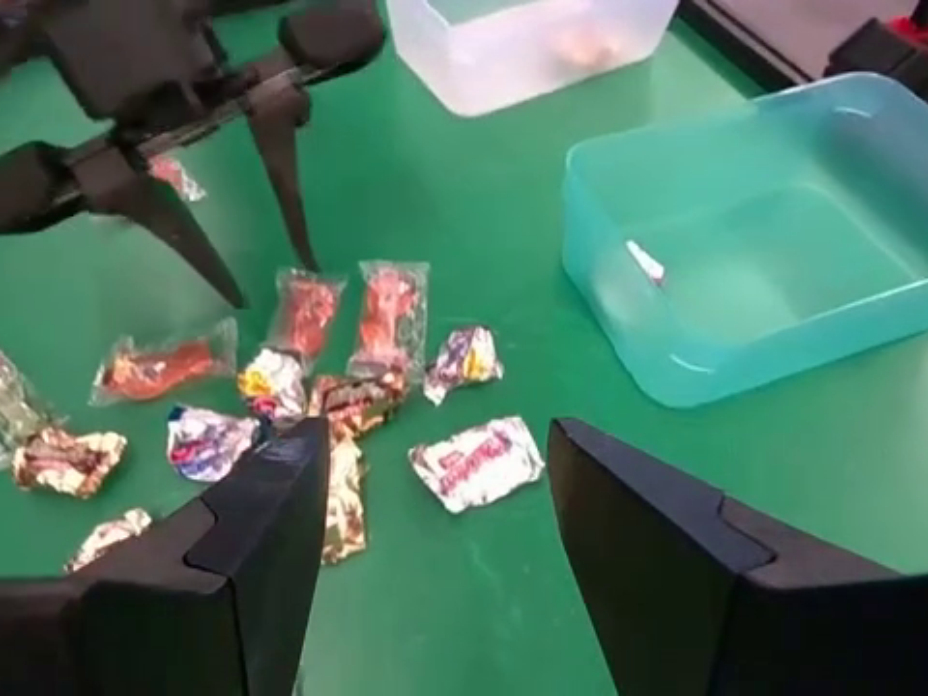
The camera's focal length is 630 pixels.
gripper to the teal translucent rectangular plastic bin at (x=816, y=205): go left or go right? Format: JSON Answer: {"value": "right"}
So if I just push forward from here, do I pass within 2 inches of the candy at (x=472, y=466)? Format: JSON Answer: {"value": false}
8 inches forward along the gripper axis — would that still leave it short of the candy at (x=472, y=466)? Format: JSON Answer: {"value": false}
